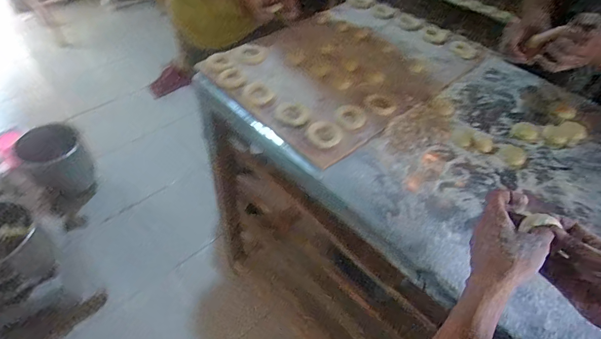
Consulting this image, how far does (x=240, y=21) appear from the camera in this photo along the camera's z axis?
3.652 feet

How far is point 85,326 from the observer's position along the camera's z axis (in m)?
1.246

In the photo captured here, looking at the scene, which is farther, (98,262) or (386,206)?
(98,262)

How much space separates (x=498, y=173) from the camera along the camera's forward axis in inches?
26.13

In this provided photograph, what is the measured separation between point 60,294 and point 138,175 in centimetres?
72.1

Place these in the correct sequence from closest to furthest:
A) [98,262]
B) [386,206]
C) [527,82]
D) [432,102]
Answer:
[386,206] < [432,102] < [527,82] < [98,262]

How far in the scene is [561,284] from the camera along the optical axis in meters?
0.423

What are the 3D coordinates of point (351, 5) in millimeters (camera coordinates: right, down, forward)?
(159, -506, 1113)

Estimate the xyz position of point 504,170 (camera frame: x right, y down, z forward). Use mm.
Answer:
(379, 1, 669)

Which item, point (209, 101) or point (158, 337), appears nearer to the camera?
point (209, 101)

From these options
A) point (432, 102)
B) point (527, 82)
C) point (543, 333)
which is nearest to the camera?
point (543, 333)

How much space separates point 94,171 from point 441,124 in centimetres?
168.8

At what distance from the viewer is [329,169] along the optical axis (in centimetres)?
64.1

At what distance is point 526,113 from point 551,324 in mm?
495

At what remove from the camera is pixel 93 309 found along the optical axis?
1284 millimetres

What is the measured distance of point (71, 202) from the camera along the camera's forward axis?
177.9 cm

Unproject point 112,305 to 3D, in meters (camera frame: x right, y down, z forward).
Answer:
(-0.678, 0.489, 1.300)

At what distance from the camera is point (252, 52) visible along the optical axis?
0.886 m

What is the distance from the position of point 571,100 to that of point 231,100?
0.782m

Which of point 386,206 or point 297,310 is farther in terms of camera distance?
point 297,310

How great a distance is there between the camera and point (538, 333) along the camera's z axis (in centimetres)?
46.4

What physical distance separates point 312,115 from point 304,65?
7.46 inches

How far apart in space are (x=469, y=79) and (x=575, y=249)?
56.3cm
